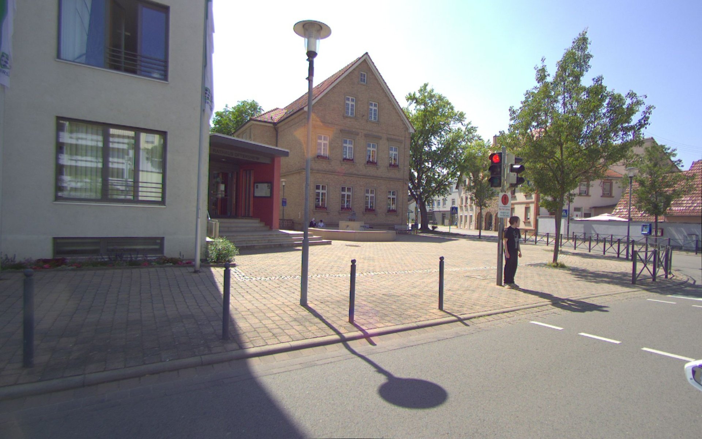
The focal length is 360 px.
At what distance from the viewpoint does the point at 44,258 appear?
7.96m

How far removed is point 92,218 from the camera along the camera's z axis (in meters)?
9.01

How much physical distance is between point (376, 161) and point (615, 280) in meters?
25.2

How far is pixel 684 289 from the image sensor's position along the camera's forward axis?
906 cm

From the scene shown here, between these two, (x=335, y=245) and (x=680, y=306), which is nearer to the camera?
(x=680, y=306)

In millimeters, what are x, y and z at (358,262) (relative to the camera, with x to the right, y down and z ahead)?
(136, 1186, 11152)

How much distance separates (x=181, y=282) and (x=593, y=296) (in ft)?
28.2

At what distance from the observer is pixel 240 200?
18995 mm

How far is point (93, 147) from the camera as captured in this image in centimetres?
939

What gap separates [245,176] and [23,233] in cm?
1095

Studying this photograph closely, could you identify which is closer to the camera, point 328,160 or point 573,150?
point 573,150

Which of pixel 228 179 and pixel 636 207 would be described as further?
pixel 636 207

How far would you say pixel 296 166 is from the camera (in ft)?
101

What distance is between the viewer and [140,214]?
376 inches

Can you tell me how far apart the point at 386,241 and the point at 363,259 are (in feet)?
26.1

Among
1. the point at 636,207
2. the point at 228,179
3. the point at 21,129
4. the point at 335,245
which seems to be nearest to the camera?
the point at 21,129

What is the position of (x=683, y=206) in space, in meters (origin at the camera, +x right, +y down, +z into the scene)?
(28.45, -1.33, 31.09)

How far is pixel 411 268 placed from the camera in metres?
10.4

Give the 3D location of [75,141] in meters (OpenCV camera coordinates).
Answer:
(-7.09, -1.99, 9.19)

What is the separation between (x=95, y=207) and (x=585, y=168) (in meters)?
14.9

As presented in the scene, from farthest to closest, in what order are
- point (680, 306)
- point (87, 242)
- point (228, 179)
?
point (228, 179) → point (87, 242) → point (680, 306)

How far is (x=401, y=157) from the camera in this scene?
34952 millimetres

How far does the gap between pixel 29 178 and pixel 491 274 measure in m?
11.8
